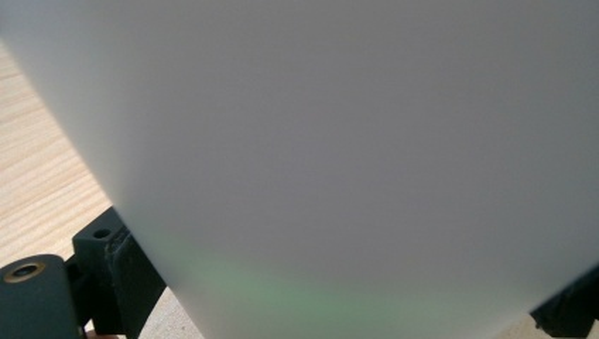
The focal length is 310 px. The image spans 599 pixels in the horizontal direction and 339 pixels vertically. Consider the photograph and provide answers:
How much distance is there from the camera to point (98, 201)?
157 mm

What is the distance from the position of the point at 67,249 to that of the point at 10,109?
0.489 ft

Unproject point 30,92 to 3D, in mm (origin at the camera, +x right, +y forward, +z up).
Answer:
(-204, 231, 59)

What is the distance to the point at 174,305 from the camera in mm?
121

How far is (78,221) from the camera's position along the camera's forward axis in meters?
0.149

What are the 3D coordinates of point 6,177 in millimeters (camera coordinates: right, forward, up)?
(-163, 169, -4)

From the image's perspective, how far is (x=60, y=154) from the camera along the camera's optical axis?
182 mm

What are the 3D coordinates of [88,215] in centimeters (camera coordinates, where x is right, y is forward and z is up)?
(-10.5, 15.1, -2.3)

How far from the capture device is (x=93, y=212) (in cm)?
15.2

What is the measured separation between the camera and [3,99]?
0.224 meters

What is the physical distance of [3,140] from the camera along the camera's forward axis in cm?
19.2

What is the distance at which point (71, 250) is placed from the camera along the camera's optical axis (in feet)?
0.446

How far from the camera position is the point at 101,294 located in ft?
0.229
